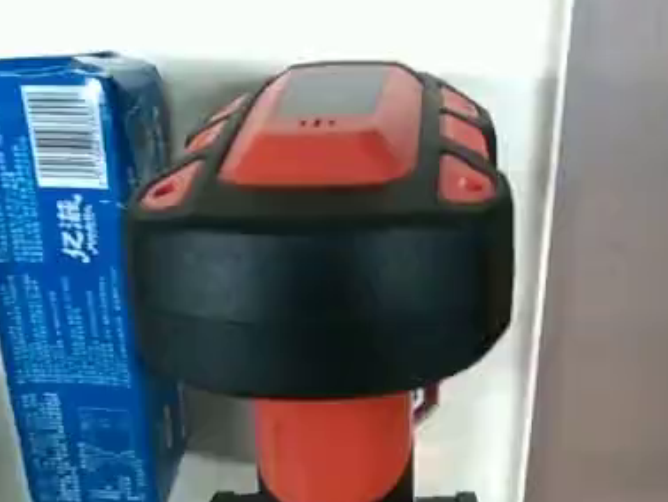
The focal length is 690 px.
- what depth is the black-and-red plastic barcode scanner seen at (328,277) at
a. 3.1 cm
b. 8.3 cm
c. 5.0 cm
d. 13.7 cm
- b
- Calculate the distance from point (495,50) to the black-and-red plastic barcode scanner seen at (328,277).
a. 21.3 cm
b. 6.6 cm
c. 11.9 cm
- a
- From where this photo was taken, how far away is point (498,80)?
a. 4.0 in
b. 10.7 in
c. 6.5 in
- b
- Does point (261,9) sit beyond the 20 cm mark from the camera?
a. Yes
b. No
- a
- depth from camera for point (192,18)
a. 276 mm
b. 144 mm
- a
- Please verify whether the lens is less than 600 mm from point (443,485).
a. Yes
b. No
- a
